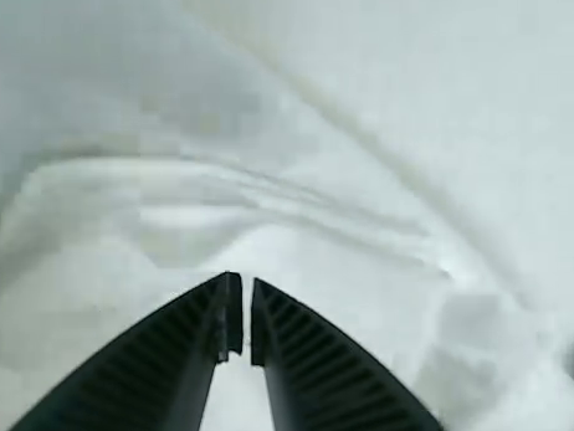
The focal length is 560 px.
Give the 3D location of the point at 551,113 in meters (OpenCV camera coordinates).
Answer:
(0.070, -0.027, 0.151)

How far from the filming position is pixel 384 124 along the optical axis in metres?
0.152

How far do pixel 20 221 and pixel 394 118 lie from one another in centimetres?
11.1

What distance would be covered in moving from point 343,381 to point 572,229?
0.102 meters

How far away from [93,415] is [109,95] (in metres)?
0.090

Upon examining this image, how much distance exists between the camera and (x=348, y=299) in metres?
0.173

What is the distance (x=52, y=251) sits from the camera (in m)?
0.166

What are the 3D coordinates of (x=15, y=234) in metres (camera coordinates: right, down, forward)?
(-0.080, 0.006, 0.164)

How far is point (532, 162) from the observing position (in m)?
0.156

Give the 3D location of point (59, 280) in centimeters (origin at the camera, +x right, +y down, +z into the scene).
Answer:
(-7.0, 2.0, 17.0)

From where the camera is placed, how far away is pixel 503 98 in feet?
0.491

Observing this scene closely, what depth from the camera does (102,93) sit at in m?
0.148

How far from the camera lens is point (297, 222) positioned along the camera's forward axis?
16.3 cm

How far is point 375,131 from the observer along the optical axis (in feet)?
0.501

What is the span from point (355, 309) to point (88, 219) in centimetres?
8.5

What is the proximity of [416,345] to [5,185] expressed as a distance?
13.3 centimetres

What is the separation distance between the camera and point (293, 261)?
16.7 centimetres

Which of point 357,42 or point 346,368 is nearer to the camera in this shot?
point 346,368

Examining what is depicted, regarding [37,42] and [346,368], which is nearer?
[346,368]

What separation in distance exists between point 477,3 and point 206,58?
69mm
